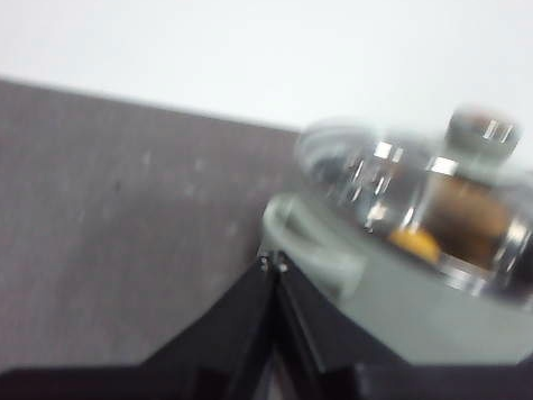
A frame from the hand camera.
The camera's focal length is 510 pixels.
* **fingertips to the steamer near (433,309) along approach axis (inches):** 4.3
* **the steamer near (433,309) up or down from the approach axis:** down
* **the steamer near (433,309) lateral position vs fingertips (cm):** right: 8.4
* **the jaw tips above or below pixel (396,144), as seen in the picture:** below
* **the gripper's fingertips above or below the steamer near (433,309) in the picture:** above
